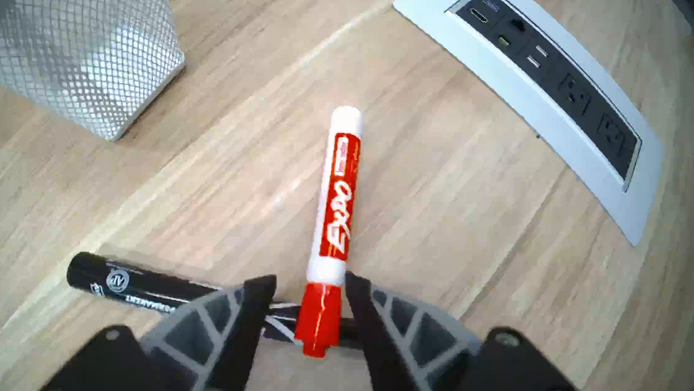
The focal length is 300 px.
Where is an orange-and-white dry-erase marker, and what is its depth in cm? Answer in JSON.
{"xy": [317, 322], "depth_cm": 11.6}
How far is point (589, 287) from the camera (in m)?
0.157
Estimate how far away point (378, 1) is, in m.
0.200
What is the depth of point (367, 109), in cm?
17.8
